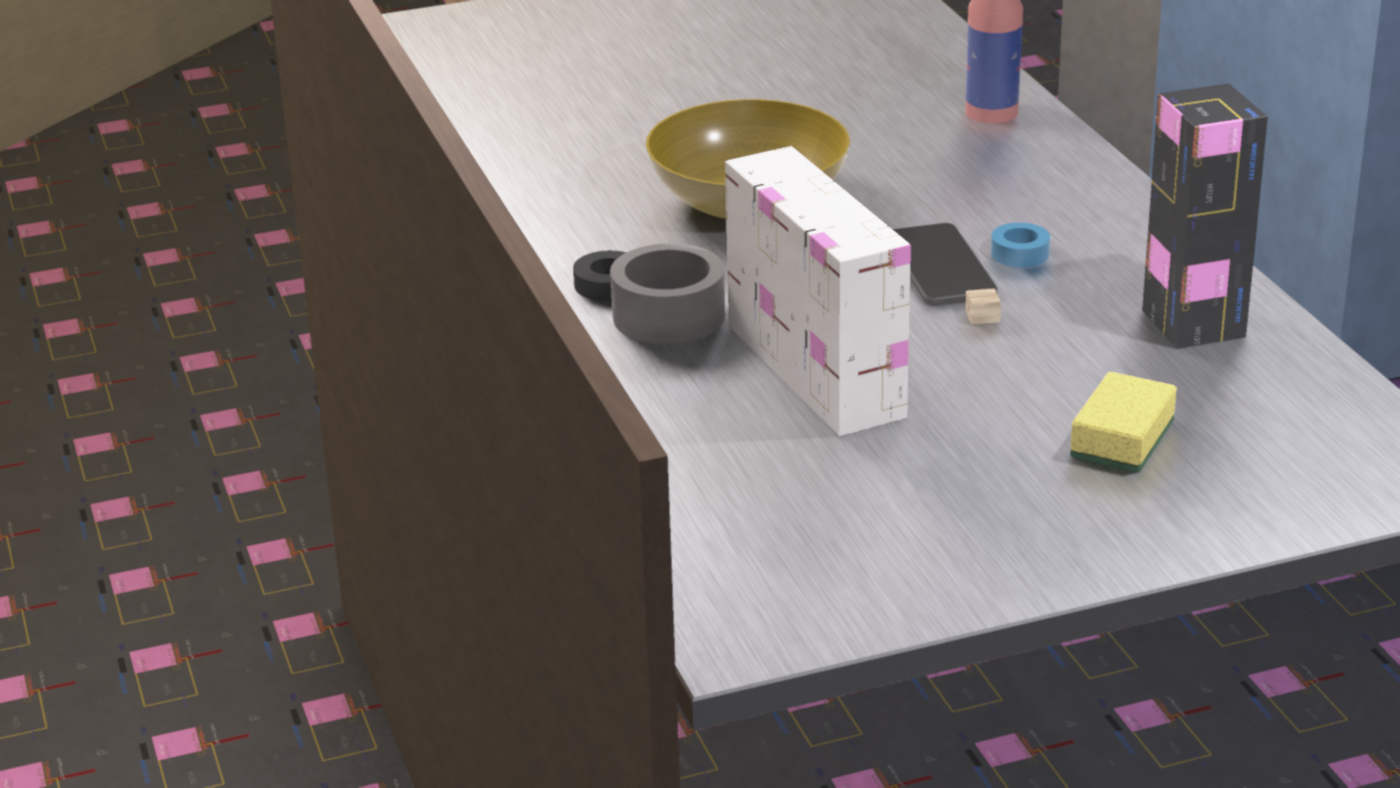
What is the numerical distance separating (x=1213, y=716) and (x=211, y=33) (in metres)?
2.667

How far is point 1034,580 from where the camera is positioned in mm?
1897

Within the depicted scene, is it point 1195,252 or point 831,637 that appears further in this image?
point 1195,252

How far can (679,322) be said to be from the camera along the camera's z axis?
2210mm

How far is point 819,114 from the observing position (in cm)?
248.3

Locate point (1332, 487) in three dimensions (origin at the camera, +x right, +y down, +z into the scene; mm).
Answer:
(500, 74, 1997)

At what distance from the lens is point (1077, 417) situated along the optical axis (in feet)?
6.672

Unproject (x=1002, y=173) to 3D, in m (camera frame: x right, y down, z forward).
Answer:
(0.299, -0.218, 2.499)

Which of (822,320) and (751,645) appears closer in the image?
(751,645)

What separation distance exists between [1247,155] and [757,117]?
0.574 meters

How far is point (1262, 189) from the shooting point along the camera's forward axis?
12.364ft

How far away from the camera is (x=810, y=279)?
6.751 feet

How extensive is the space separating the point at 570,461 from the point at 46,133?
298.4 centimetres

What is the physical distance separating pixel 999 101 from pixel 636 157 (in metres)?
0.378

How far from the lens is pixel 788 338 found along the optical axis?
2128mm

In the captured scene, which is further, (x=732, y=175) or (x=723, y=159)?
(x=723, y=159)

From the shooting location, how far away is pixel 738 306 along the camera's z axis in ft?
7.259
